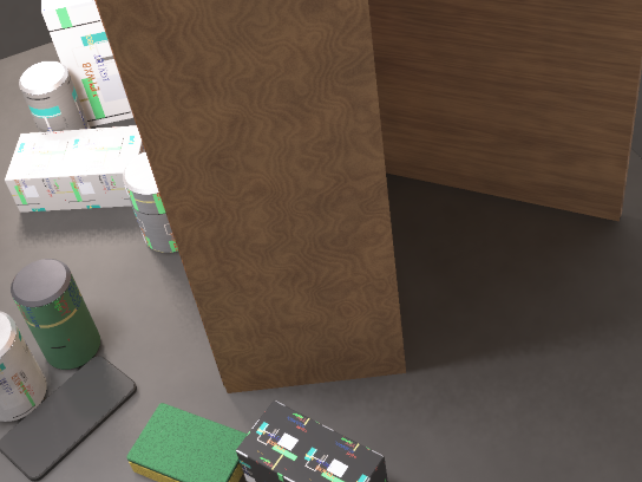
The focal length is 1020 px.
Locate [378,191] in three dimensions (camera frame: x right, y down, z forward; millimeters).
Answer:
(49, -42, 876)

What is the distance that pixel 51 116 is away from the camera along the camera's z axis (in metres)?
1.309

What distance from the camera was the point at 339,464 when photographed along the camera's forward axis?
3.056 ft

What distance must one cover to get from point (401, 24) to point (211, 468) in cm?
50.1

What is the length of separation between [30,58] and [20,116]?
0.448 feet

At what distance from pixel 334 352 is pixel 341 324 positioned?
0.047 metres

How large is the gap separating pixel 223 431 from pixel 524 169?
0.454 metres

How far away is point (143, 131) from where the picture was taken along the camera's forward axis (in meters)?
0.807

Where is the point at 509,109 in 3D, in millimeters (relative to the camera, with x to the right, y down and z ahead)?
(203, -142, 1119)

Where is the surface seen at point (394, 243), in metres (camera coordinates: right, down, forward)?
(0.086, 0.003, 1.198)

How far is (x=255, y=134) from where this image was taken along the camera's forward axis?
817 millimetres

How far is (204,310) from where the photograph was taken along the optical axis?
0.979 meters

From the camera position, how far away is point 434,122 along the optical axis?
117.7 cm

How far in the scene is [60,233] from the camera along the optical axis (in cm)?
127.7

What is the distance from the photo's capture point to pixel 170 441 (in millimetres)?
1021

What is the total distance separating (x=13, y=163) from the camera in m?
1.285
